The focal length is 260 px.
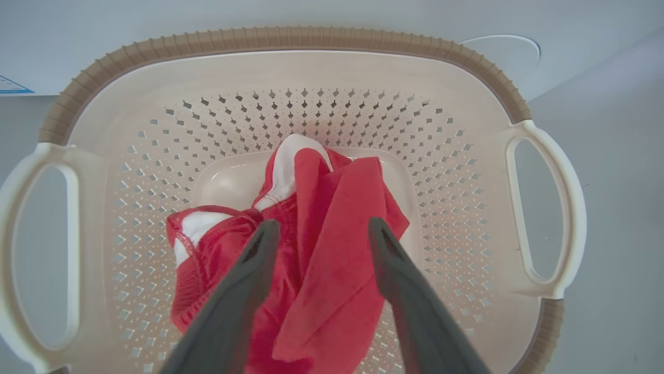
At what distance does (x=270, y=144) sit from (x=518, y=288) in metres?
0.23

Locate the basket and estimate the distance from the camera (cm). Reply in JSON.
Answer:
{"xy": [285, 39], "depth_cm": 15.6}

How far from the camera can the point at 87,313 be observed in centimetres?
15.6

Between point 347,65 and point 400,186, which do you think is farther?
point 400,186

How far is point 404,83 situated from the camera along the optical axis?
179mm

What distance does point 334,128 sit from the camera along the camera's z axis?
240 mm

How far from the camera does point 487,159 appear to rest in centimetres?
16.3

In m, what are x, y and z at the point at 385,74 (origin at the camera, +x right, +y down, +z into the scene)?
(0.037, -0.073, 0.174)

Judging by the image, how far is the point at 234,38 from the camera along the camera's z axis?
154mm

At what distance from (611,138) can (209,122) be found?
0.56 meters

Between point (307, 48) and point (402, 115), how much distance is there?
9.3 cm

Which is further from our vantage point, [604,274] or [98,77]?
[604,274]

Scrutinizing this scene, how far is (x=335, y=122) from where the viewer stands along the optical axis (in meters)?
0.23

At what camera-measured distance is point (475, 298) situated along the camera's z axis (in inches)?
6.61

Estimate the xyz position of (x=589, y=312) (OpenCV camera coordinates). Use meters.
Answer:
(0.362, 0.186, 0.330)

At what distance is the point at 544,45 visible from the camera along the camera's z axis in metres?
0.19

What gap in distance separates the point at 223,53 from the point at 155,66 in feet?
0.14

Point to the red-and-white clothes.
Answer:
[332, 208]

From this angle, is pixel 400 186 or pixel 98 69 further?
pixel 400 186
